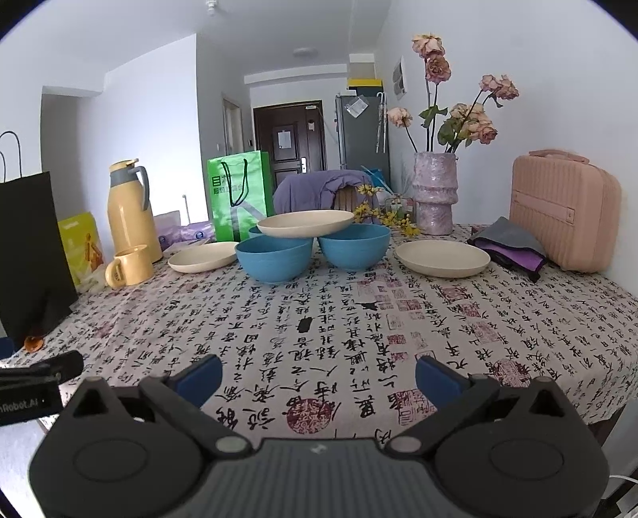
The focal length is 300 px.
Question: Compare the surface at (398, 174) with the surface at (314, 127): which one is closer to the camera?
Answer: surface at (398, 174)

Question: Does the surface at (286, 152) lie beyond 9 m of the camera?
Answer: nope

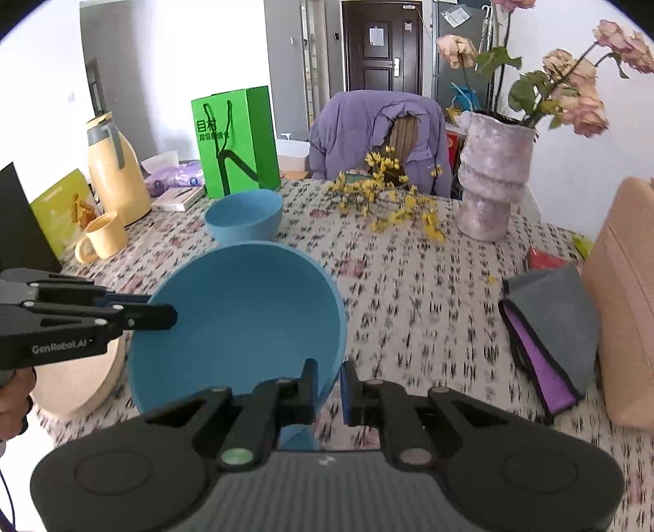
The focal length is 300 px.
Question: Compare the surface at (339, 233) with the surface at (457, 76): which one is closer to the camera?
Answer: surface at (339, 233)

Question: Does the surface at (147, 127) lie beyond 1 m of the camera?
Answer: yep

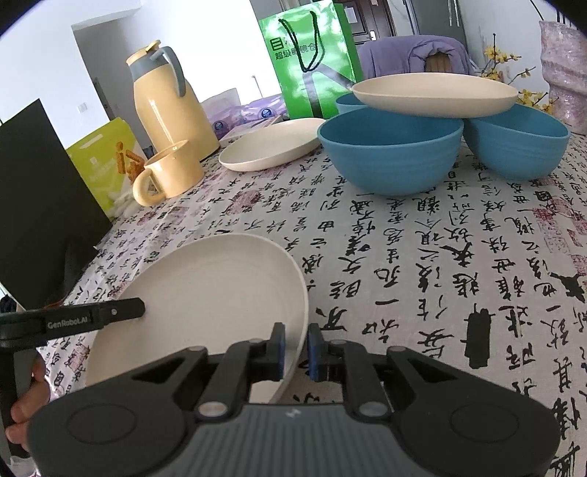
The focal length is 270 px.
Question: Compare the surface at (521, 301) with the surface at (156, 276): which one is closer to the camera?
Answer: surface at (521, 301)

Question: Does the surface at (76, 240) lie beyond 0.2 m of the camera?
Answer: yep

